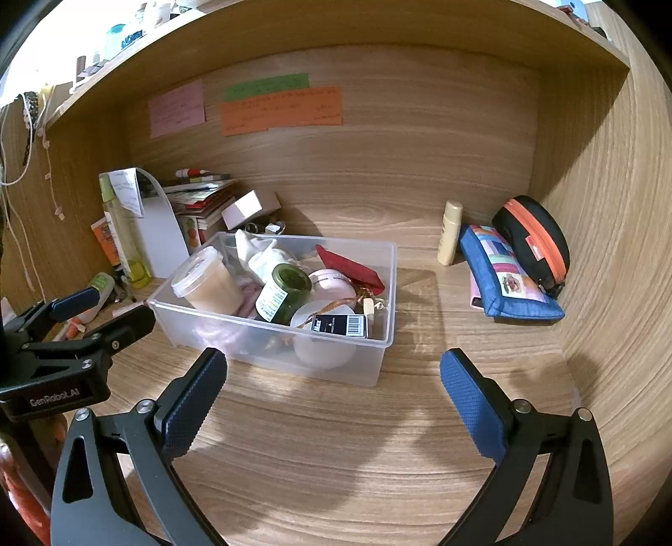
If I'm looking through this camera, how far away is the black-orange case located at (x=534, y=240)? (Unit: millimetres)
240
What's the range from the camera to the spot at pixel (x=397, y=440)? (Unit: millimetres)
185
Please give distance of the small cream bottle located at (x=450, y=233) from the blue pencil case located at (x=504, y=277). (Unit: millimetres)
120
